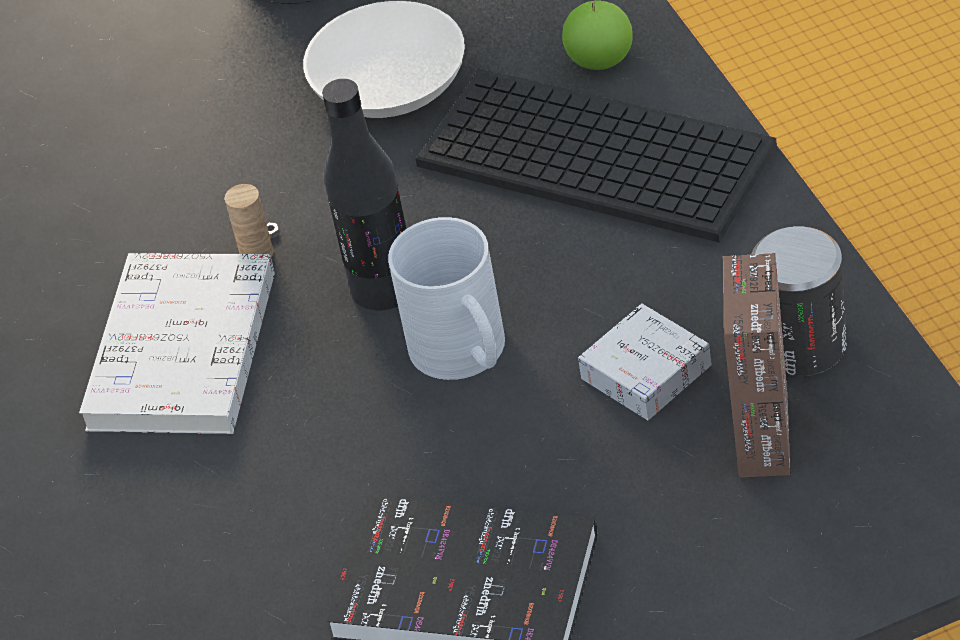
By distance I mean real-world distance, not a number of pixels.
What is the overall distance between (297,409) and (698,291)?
35.9 centimetres

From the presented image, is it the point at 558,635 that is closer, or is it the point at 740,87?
the point at 558,635

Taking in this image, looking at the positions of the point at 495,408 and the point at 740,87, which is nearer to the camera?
the point at 495,408

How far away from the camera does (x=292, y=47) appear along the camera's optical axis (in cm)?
281.3

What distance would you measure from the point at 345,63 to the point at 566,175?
0.284 meters

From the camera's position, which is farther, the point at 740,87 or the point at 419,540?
the point at 740,87

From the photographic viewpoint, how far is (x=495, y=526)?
7.655 feet

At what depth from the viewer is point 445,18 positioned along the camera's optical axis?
2754 mm

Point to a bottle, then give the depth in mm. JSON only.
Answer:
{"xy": [361, 198], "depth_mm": 2454}

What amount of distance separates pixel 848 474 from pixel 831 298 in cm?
14.4

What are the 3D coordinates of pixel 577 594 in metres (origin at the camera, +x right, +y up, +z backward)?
(0.077, -0.216, -2.294)

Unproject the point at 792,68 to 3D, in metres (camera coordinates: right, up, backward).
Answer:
(0.421, 0.339, -3.932)

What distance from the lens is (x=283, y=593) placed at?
2.344 meters

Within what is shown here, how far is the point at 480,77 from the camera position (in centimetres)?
272.0

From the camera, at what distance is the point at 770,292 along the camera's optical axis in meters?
2.266

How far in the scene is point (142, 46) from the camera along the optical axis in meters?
2.844

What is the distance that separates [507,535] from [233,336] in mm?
343

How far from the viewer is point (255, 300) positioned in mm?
2546

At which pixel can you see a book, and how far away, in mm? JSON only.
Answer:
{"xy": [178, 343], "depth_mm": 2522}
